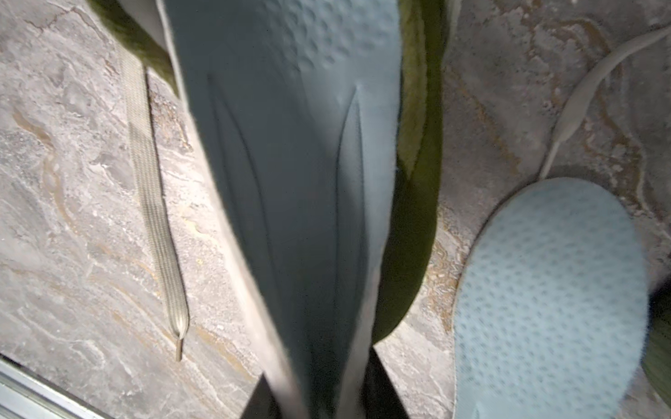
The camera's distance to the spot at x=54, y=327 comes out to 20.8 cm.
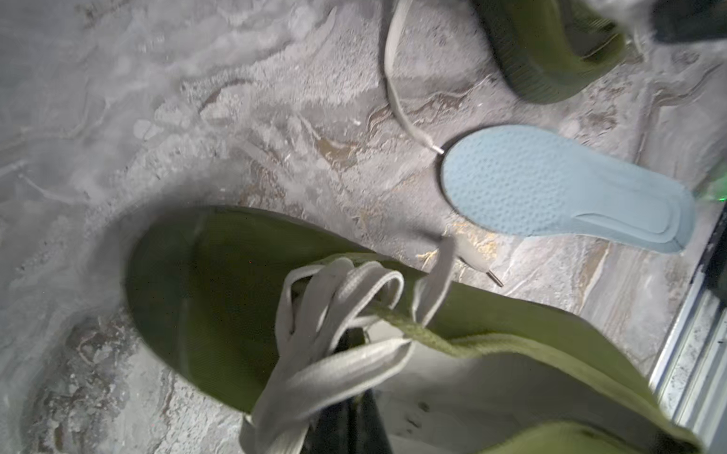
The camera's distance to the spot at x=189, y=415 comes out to 19.8 cm.
